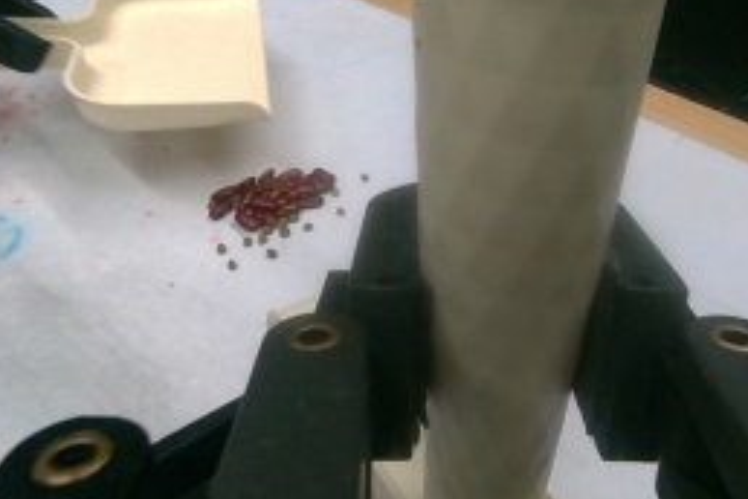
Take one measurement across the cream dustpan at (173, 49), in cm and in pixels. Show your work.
True size ≈ 12.1 cm
Edges: (47, 59), (261, 43)
Size in pixels = √((261 - 47)² + (59 - 43)²) = 215 px
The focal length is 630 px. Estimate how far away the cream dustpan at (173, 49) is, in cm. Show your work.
Distance = focal length · true size / size in pixels = 630 · 12.1 / 215 = 35.5 cm
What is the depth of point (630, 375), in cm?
8.0
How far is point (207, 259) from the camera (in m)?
0.320
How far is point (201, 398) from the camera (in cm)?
25.8
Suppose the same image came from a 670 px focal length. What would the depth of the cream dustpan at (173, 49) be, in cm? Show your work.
Distance = focal length · true size / size in pixels = 670 · 12.1 / 215 = 37.7 cm
